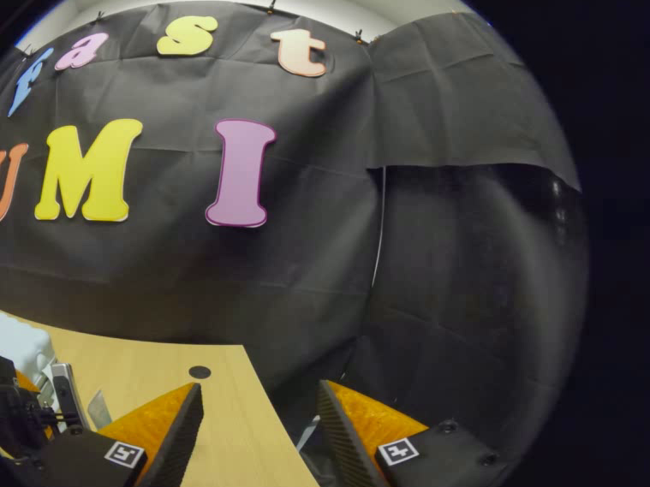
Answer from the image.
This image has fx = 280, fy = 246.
Depth ordering question: pixel (x=219, y=452) in front of pixel (x=175, y=119) relative to the camera? Write 1 for yes and 0 for no.
1

From the viewpoint of this shot, is pixel (x=184, y=99) under 16 in away? Write 1 for yes and 0 for no.
0

What's the 3D distance pixel (x=175, y=119) to pixel (x=366, y=246)? Answer in inches. Use a full sentence.
The 3D distance between pixel (x=175, y=119) and pixel (x=366, y=246) comes to 29.5 in.

Pixel (x=366, y=246) or pixel (x=179, y=307): which one is nearer the camera? Use a full sentence.
Between pixel (x=366, y=246) and pixel (x=179, y=307), the one more in the foreground is pixel (x=179, y=307).

Tell me how far into the scene pixel (x=56, y=197) sits, measured from the camera. Answer in inches. Use a full sentence.
From the look of it, pixel (x=56, y=197) is 19.8 in from the camera.

From where this photo was taken, how far away is pixel (x=325, y=193)? Answer in inches. Use a full sentence.
The camera's distance to pixel (x=325, y=193) comes out to 34.5 in.

